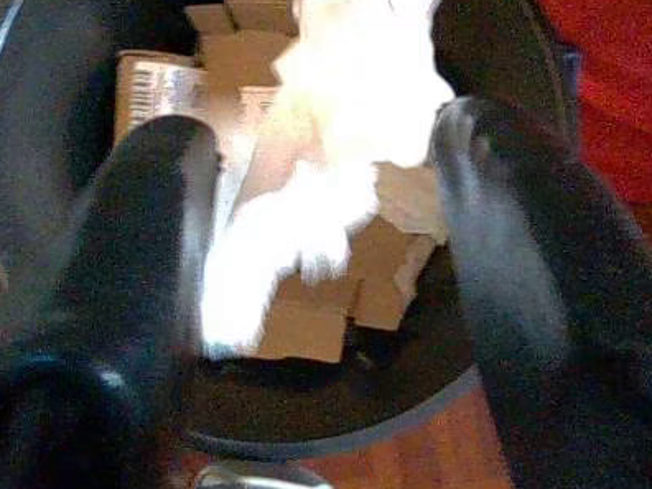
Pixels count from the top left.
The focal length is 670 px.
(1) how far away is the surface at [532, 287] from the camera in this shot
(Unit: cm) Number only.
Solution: 6.8
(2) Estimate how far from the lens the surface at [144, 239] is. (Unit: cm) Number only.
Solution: 6.6
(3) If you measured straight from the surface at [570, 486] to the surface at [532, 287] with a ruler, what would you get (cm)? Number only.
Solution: 1.9
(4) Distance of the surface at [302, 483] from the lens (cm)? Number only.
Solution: 30.5
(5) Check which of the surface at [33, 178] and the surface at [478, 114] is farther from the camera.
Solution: surface at [33, 178]
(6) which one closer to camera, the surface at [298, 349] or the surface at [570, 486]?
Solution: surface at [570, 486]
